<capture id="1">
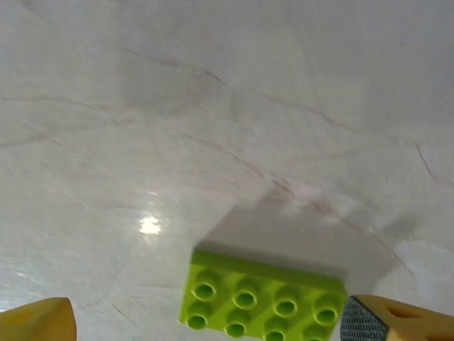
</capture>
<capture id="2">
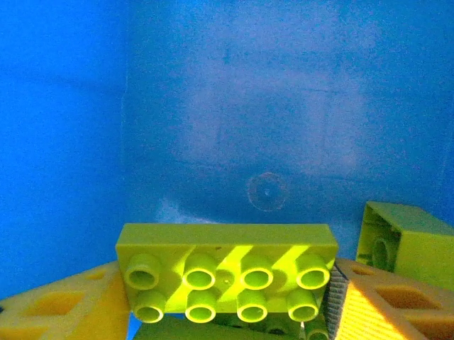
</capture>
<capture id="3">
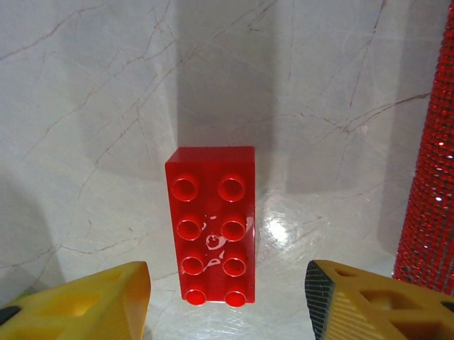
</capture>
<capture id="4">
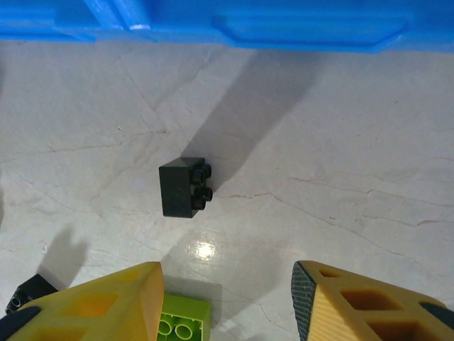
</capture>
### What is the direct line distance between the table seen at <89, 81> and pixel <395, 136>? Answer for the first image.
108 mm

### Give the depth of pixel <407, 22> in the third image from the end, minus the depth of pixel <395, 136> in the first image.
-41 mm

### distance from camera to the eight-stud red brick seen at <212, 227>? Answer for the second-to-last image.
102 mm

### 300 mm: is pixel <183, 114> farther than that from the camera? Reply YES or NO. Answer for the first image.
NO

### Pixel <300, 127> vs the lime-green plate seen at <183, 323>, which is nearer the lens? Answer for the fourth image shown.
Pixel <300, 127>

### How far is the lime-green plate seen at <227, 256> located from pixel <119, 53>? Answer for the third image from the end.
88 mm

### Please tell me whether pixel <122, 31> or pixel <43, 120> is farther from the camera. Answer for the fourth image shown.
Pixel <43, 120>

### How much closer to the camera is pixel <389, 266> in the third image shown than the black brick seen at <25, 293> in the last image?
109 mm

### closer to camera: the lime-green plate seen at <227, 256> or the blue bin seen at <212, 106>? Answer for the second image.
The lime-green plate

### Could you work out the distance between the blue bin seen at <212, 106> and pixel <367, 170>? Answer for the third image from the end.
66 mm

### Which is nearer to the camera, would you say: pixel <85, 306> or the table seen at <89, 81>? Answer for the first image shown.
The table seen at <89, 81>

